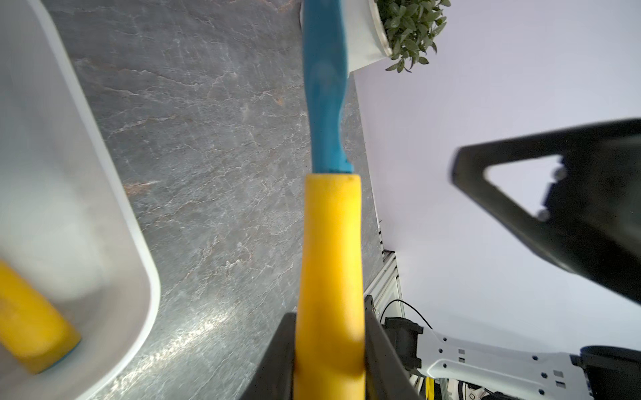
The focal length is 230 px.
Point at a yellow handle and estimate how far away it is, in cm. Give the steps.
Location: (330, 320)
Edge pixels: (300, 287), (362, 287)
Size in the image = 362 − 300 = 62 px
Actual size ≈ 1.9 cm
Depth = focal length × actual size ÷ size in the image = 230 × 1.9 ÷ 62 = 7.0 cm
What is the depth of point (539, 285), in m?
0.542
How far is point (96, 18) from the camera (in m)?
0.193
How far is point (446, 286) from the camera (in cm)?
65.3
